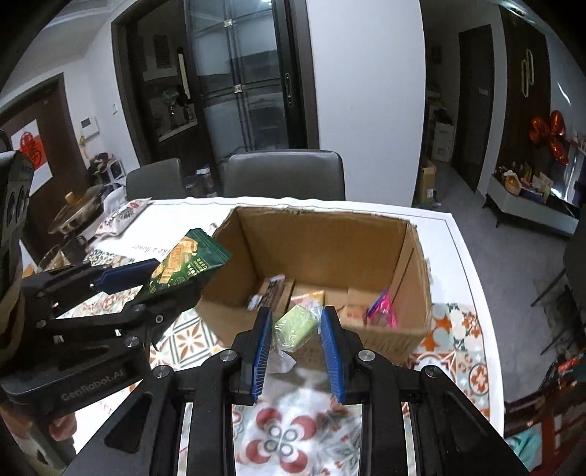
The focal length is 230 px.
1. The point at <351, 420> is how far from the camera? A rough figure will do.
8in from the camera.
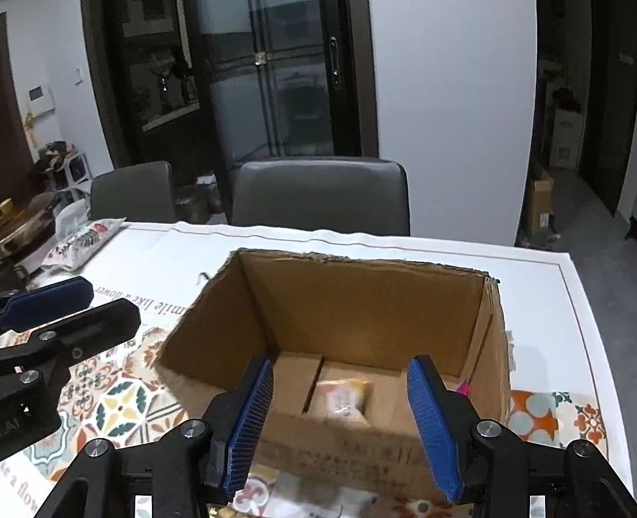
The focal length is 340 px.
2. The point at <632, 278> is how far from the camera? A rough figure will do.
52in from the camera.
